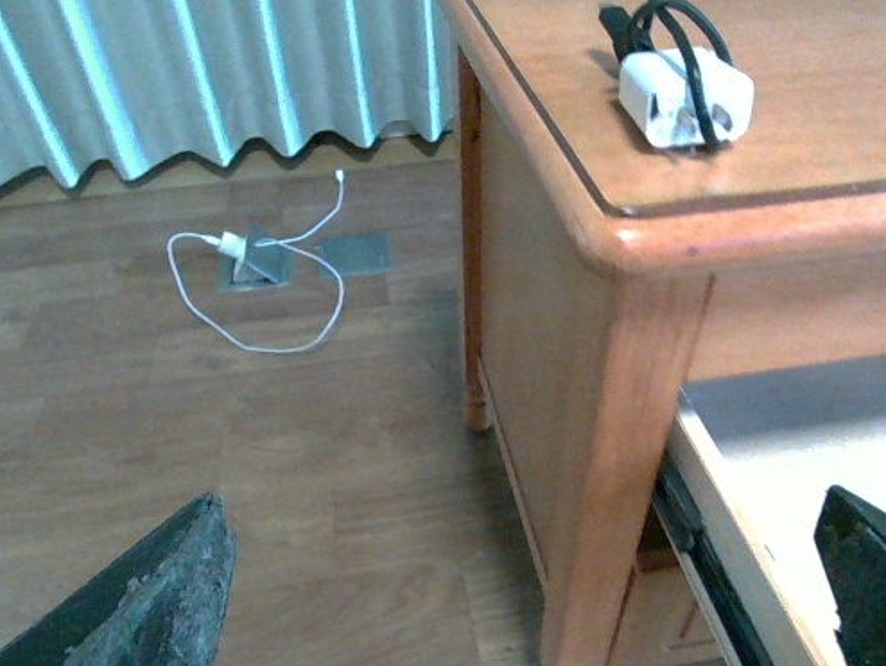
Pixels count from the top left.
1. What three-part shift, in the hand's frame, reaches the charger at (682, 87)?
Right 7.8cm, up 3.3cm and forward 19.8cm.
